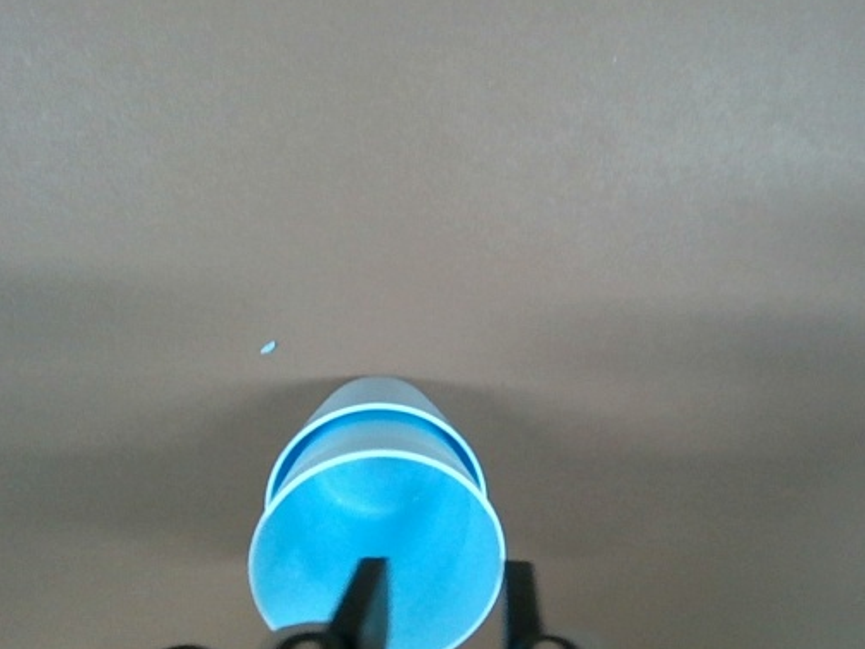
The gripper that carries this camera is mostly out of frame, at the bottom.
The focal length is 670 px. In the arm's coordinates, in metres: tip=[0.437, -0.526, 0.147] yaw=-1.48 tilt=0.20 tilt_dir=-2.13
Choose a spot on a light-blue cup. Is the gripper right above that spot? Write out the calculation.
Light-blue cup: pixel (375, 479)
Going straight down, the gripper lands at: (414, 458)
Error right in the picture ≈ -0.017 m
Error up in the picture ≈ -0.010 m
Picture right, in the arm's axes = (cos(yaw), sin(yaw)) = (cos(-1.48), sin(-1.48)) = (0.091, -0.996)
Picture up, in the arm's axes = (-sin(yaw), cos(yaw)) = (0.996, 0.091)
Move = error right × picture right + error up × picture up = -0.017 × (0.091, -0.996) + (-0.010) × (0.996, 0.091) = (-0.012, 0.016) m
New position = tip + move = (0.437, -0.526) + (-0.012, 0.016) = (0.425, -0.510) m
Length of the move = √((-0.012)² + 0.016²) = 0.02000 m
Lined up (within 0.02 m)? 0.02000 ≥ 0.02, so no
